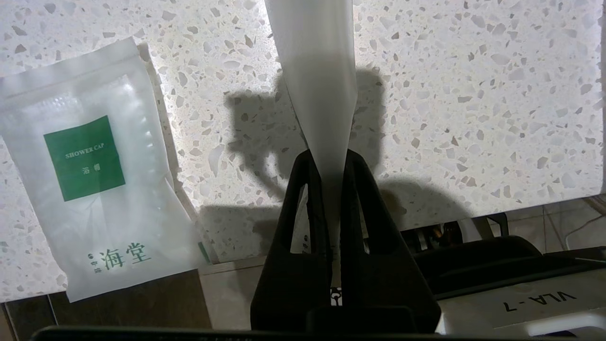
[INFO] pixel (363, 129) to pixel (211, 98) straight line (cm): 6.5
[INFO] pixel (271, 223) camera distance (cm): 13.7
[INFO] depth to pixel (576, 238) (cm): 100.6
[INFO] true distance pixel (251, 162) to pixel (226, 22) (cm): 5.7
